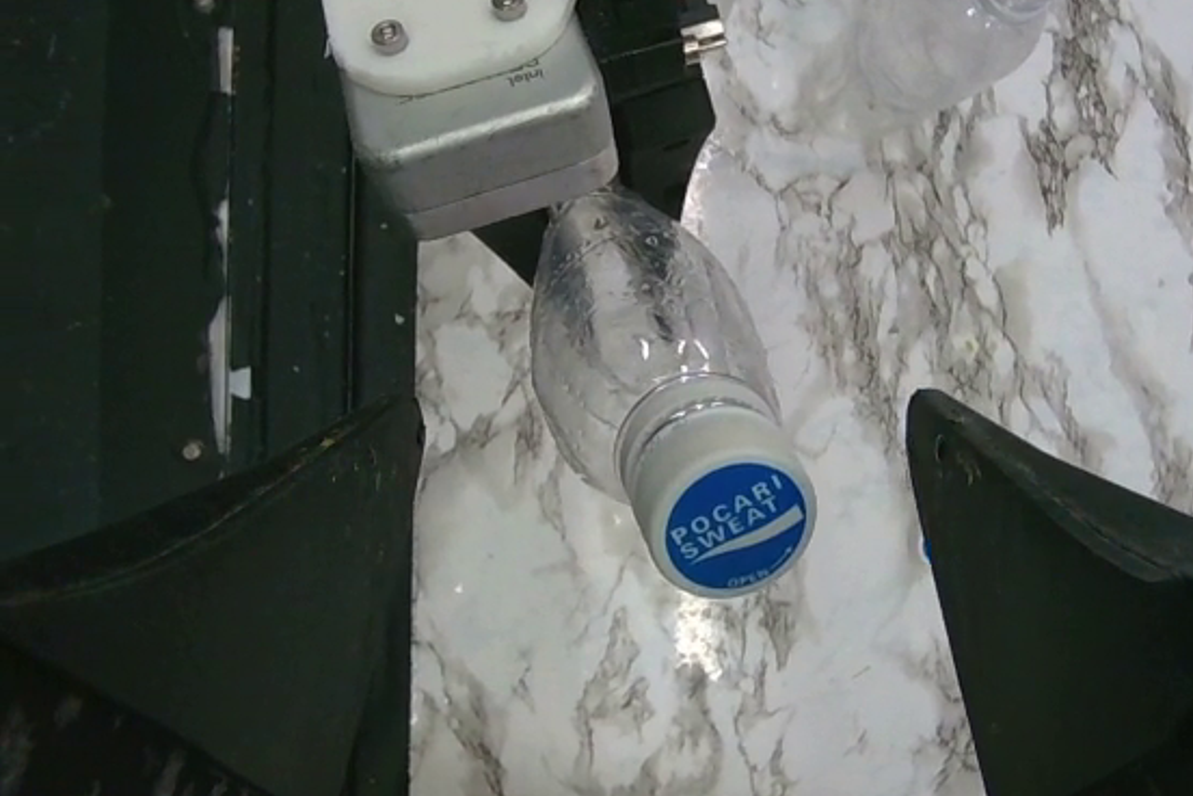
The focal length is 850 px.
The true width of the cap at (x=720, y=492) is 1.1in.
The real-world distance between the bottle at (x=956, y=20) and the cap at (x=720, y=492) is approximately 10.1in.
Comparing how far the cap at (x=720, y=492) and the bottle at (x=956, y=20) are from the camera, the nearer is the cap.
